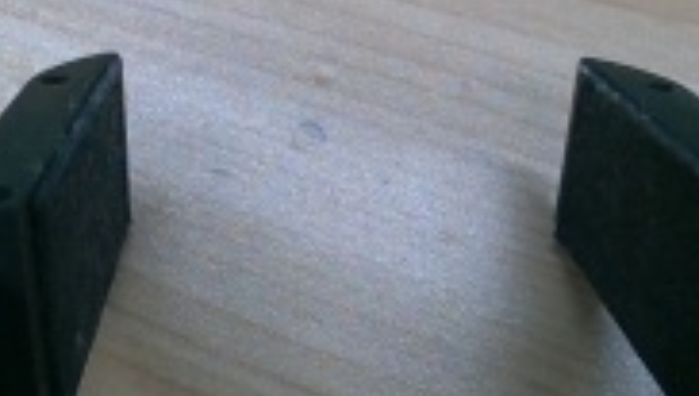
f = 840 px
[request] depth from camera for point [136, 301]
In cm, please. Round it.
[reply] 10 centimetres
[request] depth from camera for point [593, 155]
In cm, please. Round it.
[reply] 9 centimetres
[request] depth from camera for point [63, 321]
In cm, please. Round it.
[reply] 7 centimetres
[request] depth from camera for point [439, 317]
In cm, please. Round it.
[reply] 10 centimetres
